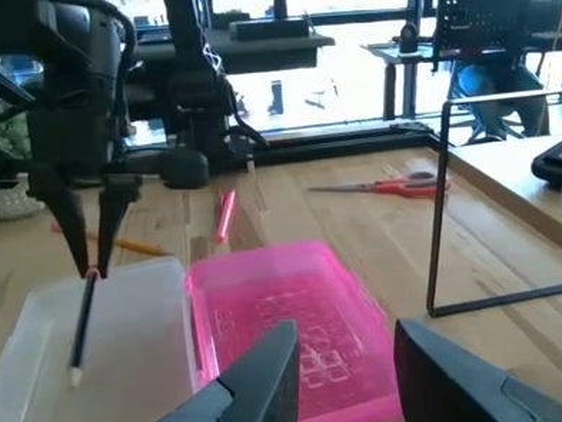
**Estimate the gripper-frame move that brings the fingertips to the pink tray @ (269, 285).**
Move 0.047 meters to the left, 0.125 meters down and 0.317 meters forward.

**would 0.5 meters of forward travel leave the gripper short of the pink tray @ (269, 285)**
No.

